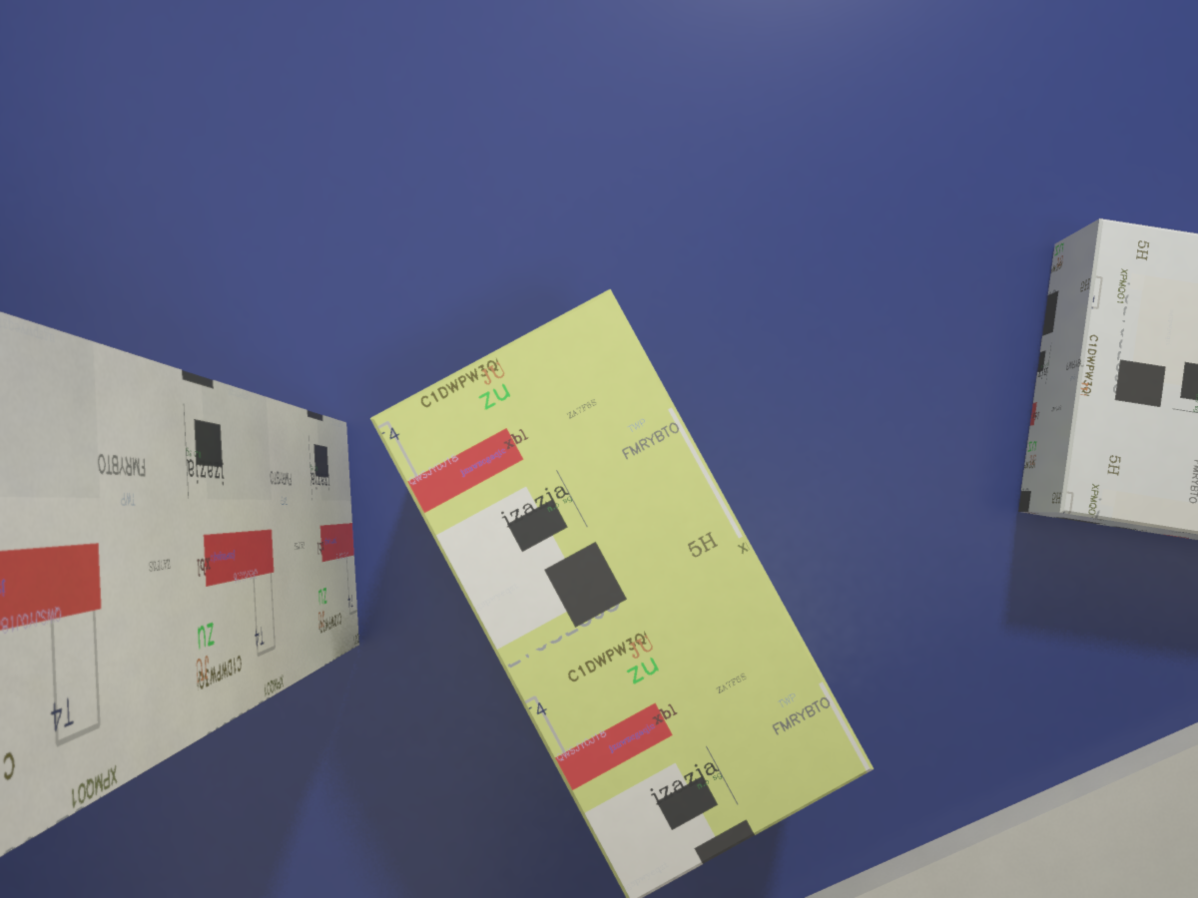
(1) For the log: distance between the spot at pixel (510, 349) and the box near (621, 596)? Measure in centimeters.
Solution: It's about 6.1 cm.
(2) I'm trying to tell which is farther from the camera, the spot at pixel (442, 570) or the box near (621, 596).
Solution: The spot at pixel (442, 570) is farther.
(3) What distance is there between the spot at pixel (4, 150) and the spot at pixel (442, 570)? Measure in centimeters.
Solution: approx 18.5 cm
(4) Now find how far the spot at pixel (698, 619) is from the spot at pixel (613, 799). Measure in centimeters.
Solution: 4.4 cm
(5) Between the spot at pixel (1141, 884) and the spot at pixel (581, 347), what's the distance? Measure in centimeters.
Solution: Around 22.1 cm, point to point.
